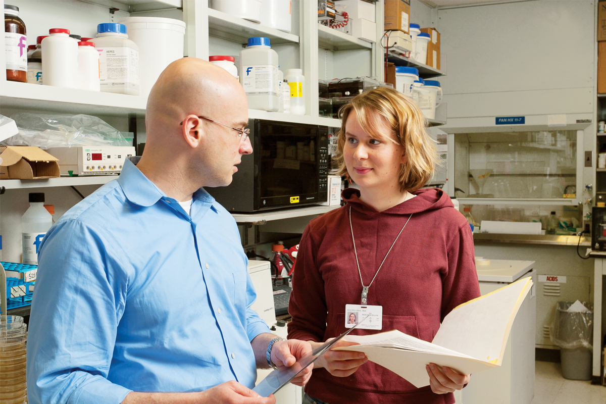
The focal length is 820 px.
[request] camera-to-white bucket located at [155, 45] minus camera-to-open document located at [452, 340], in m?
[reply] 0.58 m
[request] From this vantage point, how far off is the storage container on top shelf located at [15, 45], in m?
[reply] 1.90 m
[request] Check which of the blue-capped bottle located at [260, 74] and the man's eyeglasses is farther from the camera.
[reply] the blue-capped bottle
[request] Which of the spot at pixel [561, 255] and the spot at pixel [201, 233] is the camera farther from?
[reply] the spot at pixel [561, 255]
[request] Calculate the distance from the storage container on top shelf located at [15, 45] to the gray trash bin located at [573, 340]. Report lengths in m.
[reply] 3.14 m
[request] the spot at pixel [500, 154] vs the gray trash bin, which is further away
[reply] the spot at pixel [500, 154]
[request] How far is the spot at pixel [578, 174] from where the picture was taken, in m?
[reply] 4.48 m
